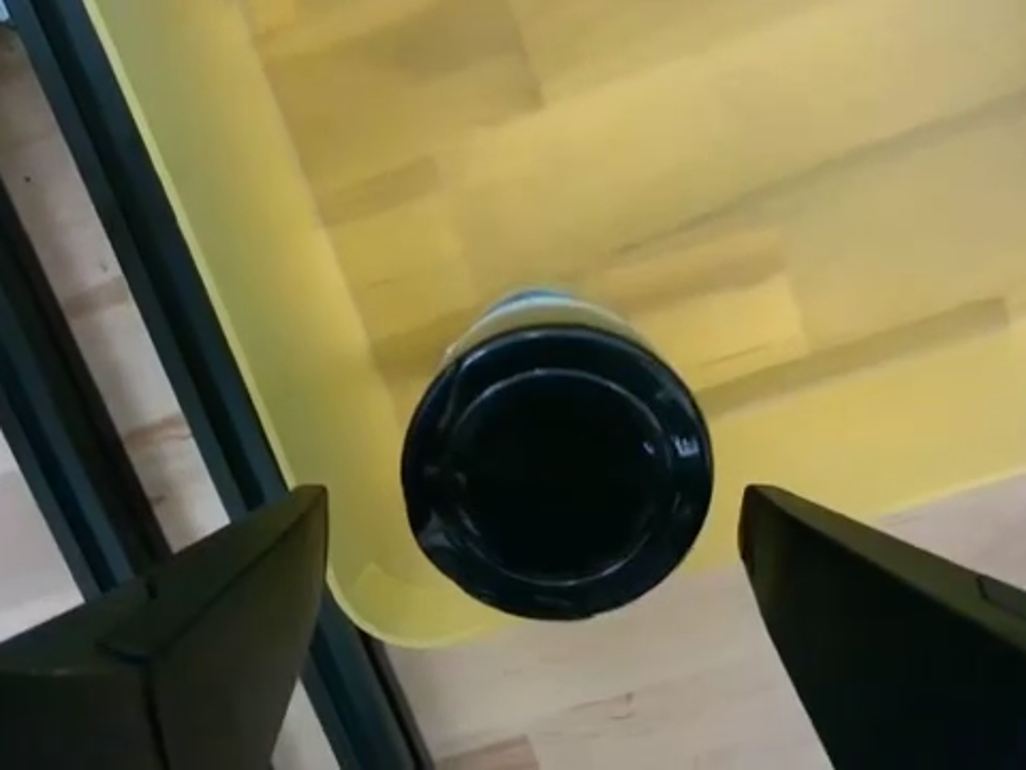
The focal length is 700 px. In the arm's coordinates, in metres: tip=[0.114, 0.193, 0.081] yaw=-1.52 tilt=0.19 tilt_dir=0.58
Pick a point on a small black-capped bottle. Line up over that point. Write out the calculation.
Small black-capped bottle: at (558, 465)
Where the gripper would land: (540, 512)
Error right in the image ≈ 0.003 m
Error up in the image ≈ 0.011 m
Image right, in the arm's axes = (cos(yaw), sin(yaw)) = (cos(-1.52), sin(-1.52)) = (0.051, -0.999)
Image up, in the arm's axes = (-sin(yaw), cos(yaw)) = (0.999, 0.051)
Move = error right × image right + error up × image up = 0.003 × (0.051, -0.999) + 0.011 × (0.999, 0.051) = (0.011, -0.002) m
Goal = tip + move = (0.114, 0.193) + (0.011, -0.002) = (0.125, 0.191) m
Length of the move = √(0.011² + (-0.002)²) = 0.011 m
Lined up already (within 0.02 m)? 0.011 < 0.02, so yes
